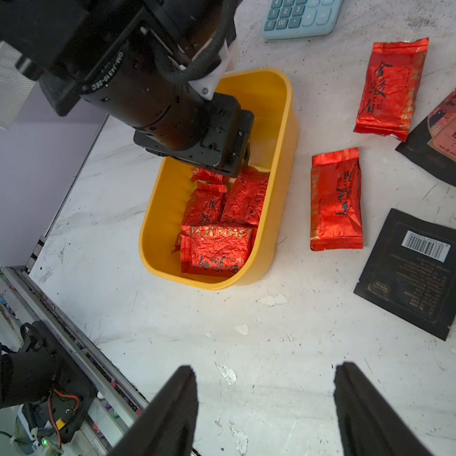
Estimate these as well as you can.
Operator: How wide is the red foil sachet at (396, 59), so I know how far to open the claw in centimeters? Round it. Spell it out.
Robot: Five centimetres.
Operator: What's the camera depth reading for the barcode label at (430, 247) in centimeters? Round it. Spell it out.
Robot: Twenty-four centimetres.
